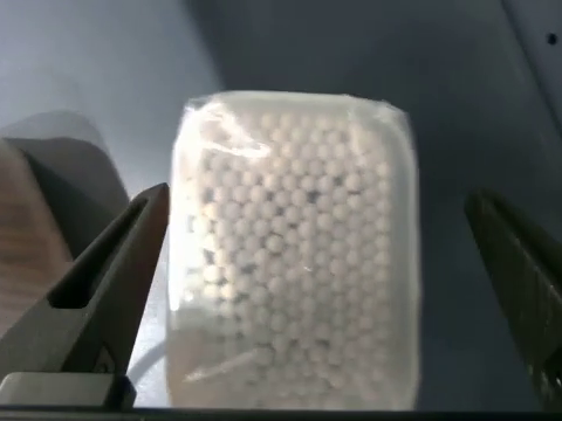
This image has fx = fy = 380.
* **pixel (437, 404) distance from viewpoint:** 17.5 centimeters
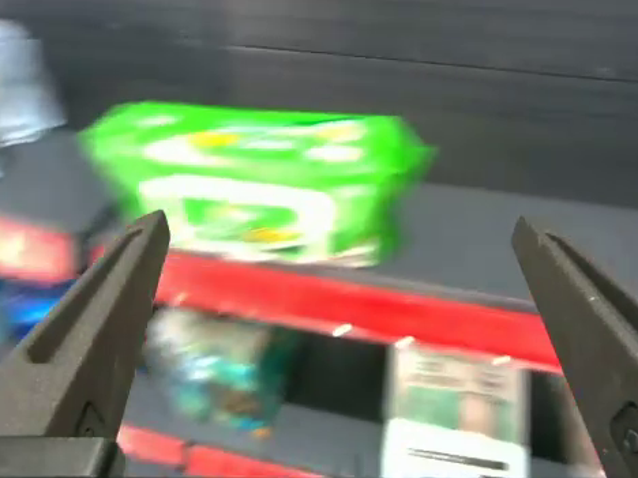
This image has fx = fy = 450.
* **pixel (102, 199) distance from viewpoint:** 40.9 centimeters
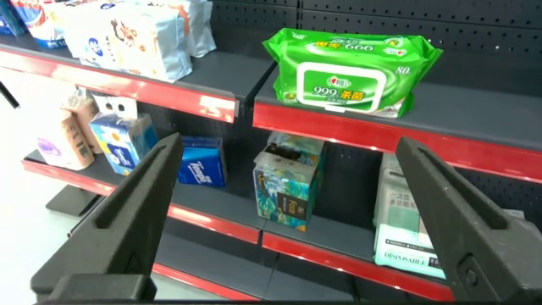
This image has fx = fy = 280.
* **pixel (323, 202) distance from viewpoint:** 82.5 centimeters
